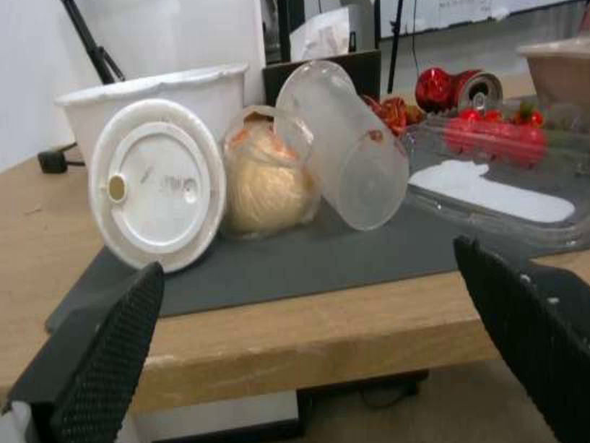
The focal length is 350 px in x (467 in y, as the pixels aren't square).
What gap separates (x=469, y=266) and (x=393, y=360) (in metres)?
0.082

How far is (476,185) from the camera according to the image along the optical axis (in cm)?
29.5

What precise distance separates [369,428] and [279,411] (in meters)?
0.275

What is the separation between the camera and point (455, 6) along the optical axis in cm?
249.9

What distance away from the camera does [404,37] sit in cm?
277.3

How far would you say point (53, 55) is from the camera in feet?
2.320

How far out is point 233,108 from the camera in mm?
397

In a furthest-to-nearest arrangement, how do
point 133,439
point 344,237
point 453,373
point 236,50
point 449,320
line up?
point 453,373, point 133,439, point 236,50, point 344,237, point 449,320

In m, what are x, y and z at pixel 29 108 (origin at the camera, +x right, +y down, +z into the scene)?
(-0.570, -0.182, 0.728)

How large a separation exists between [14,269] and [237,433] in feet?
2.843

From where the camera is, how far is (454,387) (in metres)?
1.155

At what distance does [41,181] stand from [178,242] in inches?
16.75

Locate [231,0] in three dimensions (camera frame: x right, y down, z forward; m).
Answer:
(-0.123, -0.322, 0.686)

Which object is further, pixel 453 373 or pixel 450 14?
pixel 450 14

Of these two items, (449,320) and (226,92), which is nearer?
(449,320)

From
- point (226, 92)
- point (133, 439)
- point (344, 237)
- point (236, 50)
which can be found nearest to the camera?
point (344, 237)

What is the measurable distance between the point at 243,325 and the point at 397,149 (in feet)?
0.457

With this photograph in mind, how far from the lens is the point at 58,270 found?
27.4 centimetres

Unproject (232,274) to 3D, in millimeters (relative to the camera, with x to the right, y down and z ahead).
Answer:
(-41, 27, 233)

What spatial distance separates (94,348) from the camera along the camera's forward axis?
7.7 centimetres

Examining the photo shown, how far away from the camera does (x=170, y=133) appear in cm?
22.3

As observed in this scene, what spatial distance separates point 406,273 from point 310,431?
0.964 meters
